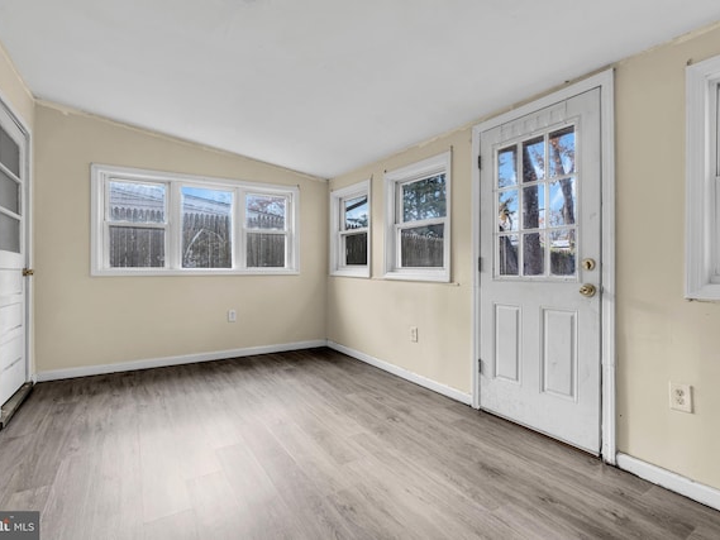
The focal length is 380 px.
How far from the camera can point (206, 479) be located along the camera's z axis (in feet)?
6.24

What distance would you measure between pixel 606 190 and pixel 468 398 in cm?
172

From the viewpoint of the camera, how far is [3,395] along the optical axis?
2.67 meters

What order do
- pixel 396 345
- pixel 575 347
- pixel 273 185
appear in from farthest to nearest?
pixel 273 185 → pixel 396 345 → pixel 575 347

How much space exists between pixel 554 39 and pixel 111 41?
2538mm

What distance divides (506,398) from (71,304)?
12.7ft

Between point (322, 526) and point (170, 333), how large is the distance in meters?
3.07

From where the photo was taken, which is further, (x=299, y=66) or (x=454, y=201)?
(x=454, y=201)

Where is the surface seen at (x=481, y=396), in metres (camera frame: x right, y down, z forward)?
(0.90, 0.93, 2.81)

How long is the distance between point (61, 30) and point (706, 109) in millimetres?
3515

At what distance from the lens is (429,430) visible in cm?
248

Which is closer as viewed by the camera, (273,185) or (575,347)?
(575,347)

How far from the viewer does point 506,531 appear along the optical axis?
5.08ft

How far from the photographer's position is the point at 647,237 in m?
1.94

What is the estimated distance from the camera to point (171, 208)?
4002 millimetres

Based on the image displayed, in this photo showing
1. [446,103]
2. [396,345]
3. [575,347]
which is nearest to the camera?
[575,347]

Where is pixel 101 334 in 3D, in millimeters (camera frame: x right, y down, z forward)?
(-2507, 626, 3662)

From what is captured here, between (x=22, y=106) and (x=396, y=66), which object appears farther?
(x=22, y=106)

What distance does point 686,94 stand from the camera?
1.80 meters

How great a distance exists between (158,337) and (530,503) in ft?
11.9

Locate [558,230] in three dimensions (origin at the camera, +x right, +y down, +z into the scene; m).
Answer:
(1.22, -0.24, 2.34)

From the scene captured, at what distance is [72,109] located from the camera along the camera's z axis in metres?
3.49

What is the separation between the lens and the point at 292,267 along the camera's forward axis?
15.6ft
